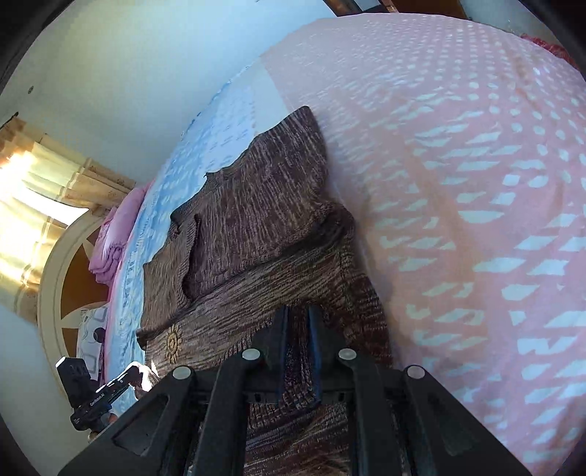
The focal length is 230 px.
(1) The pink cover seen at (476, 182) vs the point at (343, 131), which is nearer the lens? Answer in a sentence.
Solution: It looks like the pink cover seen at (476, 182) is nearer.
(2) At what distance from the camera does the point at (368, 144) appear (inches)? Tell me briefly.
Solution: Roughly 5.8 inches.
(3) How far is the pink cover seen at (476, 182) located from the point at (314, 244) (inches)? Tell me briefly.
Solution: About 4.2 inches apart.
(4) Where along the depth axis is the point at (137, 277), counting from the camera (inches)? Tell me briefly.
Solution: Roughly 20.1 inches from the viewpoint.
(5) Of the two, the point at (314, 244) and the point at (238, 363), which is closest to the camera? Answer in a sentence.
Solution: Pretty sure it's the point at (238, 363).
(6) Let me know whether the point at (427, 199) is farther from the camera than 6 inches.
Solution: No
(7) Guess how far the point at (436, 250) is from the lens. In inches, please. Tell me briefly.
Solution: Somewhere near 3.8 inches.
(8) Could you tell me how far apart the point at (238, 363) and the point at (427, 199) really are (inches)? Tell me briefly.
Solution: Roughly 4.7 inches in a straight line.
